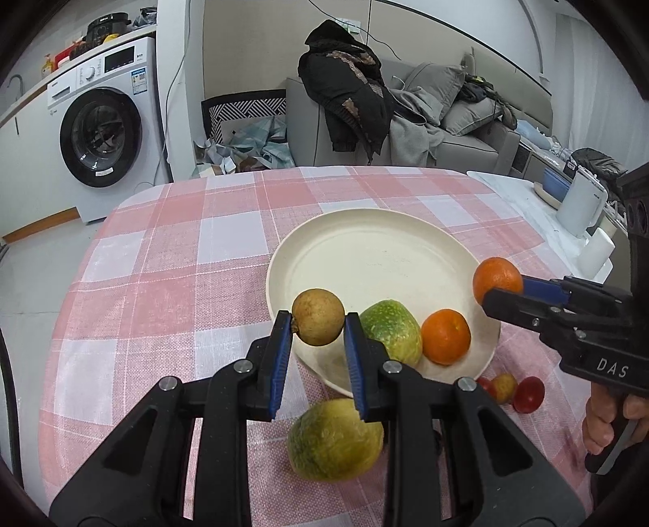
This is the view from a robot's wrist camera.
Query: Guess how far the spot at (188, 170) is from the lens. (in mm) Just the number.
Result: 1004
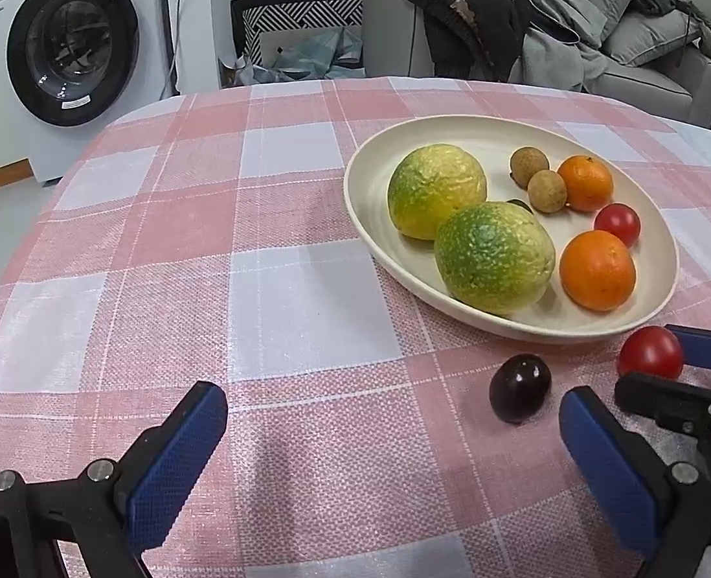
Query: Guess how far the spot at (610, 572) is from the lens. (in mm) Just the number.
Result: 93
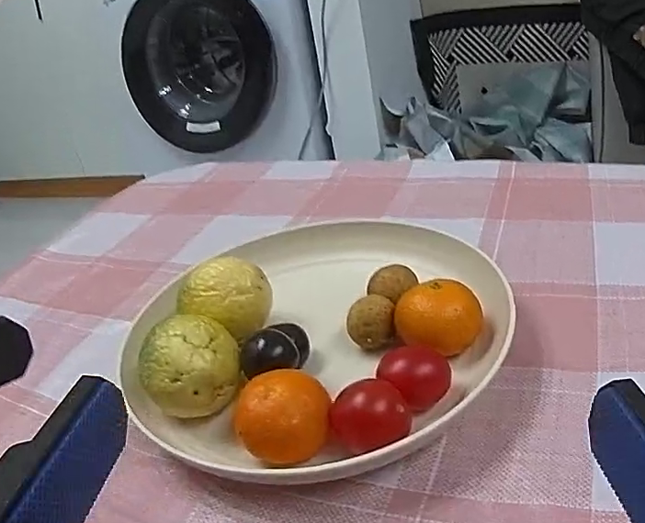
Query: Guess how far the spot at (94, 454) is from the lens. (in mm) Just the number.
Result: 97
